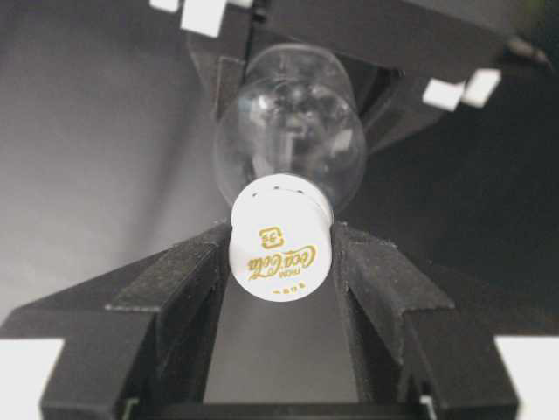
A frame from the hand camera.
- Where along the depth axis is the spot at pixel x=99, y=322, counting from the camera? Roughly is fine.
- Estimated at 8 cm.
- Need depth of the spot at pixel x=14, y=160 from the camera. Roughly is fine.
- The depth is 35 cm.
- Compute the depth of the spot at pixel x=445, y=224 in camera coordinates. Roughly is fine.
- I'd estimate 35 cm.
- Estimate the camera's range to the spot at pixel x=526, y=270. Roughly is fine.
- It's roughly 36 cm from the lens.
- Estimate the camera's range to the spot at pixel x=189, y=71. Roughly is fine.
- Its depth is about 32 cm.
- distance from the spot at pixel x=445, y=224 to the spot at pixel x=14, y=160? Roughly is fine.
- Best guess: 27 cm.
